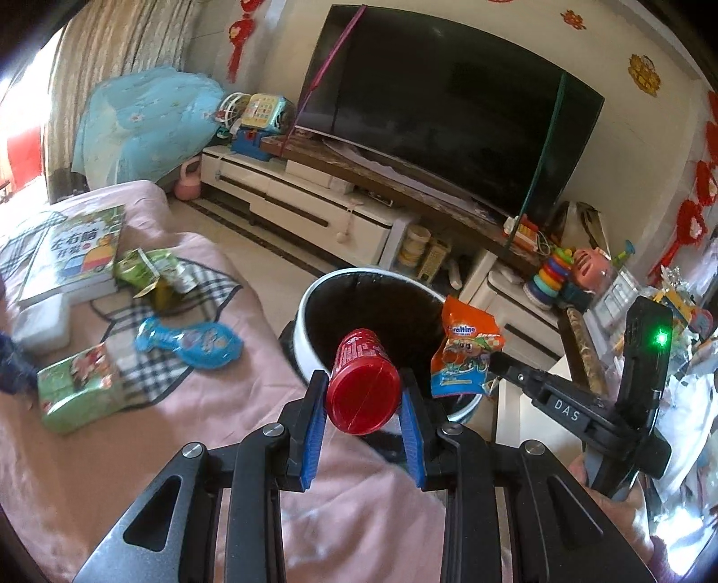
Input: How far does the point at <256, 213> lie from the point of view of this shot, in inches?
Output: Depth: 47.7 in.
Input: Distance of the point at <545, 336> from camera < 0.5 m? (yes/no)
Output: No
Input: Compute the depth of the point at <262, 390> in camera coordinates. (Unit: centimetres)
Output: 20.3 cm or so.
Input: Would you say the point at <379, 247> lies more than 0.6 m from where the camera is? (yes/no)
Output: Yes
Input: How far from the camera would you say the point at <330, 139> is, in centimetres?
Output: Somewhere near 114.7 cm.
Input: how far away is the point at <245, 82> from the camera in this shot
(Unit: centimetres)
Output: Roughly 113.0 cm from the viewpoint.
